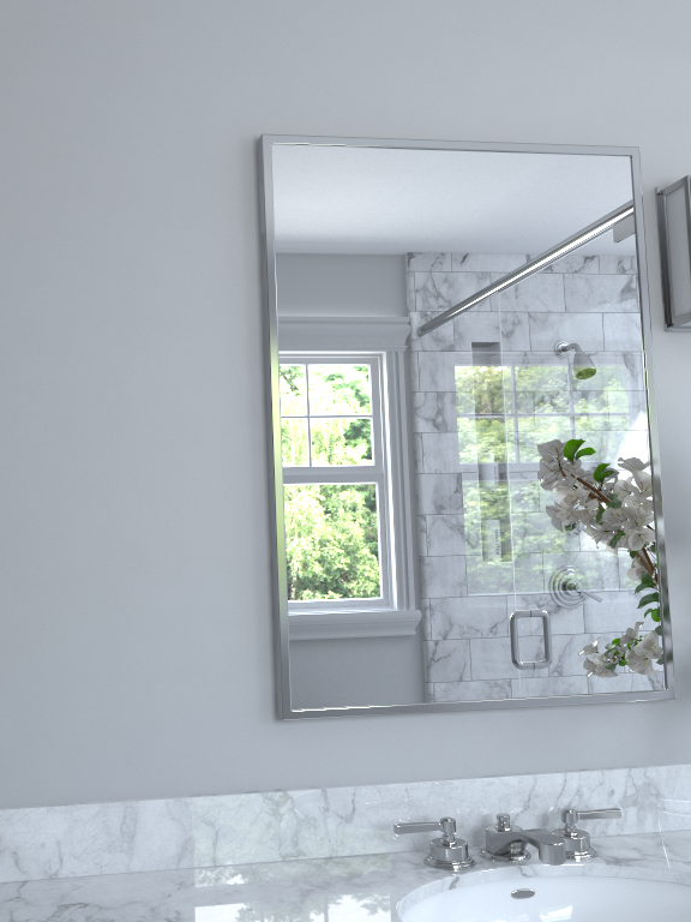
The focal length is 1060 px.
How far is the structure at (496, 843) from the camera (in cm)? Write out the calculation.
Edge pixels: (394, 832), (619, 816)
Real size ≈ 35.8 cm
Apparent size = √((619 - 394)² + (832 - 816)²) = 226 px
Distance from the camera = focal length · real size / apparent size = 1060 · 35.8 / 226 = 167.9 cm
